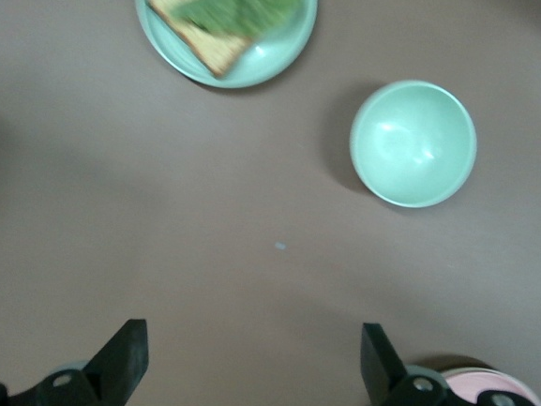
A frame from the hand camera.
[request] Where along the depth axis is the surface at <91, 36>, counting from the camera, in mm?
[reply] about 432 millimeters
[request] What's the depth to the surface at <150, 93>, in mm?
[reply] about 437 millimeters
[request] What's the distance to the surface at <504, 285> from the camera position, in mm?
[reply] about 451 millimeters
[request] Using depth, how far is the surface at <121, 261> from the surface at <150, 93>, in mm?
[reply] about 207 millimeters
